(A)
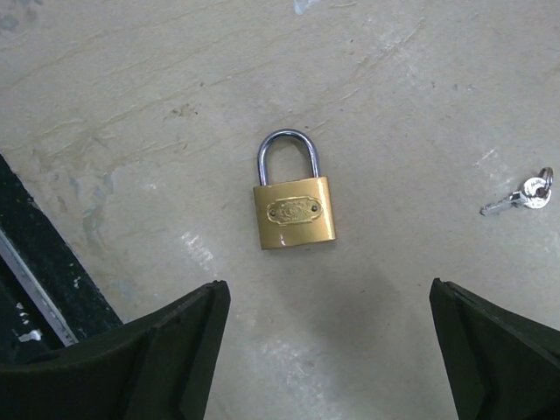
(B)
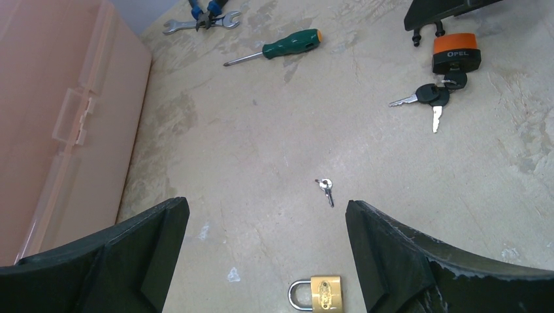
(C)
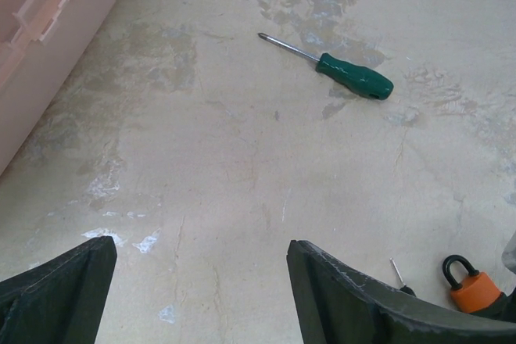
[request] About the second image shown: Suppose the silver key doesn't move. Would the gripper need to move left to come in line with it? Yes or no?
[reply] No.
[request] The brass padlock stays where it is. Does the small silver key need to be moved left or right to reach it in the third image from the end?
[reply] Left.
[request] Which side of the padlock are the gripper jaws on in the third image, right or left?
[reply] Left.
